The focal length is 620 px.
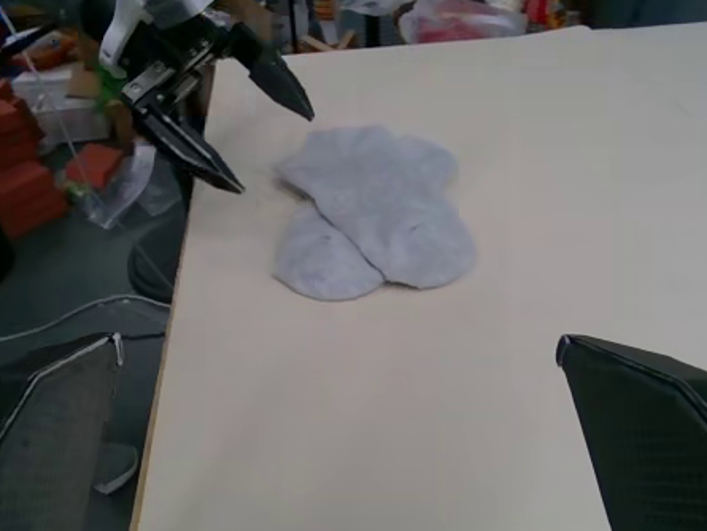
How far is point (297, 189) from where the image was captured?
0.429 metres

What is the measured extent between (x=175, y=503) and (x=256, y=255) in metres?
0.168

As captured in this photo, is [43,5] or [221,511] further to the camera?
[43,5]

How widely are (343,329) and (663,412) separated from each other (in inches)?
9.64

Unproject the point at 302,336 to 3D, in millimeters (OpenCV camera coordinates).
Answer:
(-27, 37, 317)

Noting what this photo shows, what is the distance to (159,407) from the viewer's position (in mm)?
283

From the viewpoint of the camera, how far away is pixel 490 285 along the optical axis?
0.338 m

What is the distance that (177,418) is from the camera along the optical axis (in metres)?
0.277

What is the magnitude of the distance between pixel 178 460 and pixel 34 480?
0.206 metres

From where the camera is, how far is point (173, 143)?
13.79 inches

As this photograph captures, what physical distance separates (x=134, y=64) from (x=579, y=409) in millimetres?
308

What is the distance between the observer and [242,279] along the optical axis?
0.358m

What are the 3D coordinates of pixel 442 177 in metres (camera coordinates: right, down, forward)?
(0.058, -0.058, 0.422)

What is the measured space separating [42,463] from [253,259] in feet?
0.999

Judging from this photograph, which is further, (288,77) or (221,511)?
(288,77)

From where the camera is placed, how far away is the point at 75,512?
79 mm

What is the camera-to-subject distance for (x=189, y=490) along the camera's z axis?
9.72 inches

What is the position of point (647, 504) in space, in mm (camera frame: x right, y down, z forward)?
(37, 30, 80)

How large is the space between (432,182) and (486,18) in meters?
0.718

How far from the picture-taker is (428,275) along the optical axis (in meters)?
0.341

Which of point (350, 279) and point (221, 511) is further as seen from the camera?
point (350, 279)
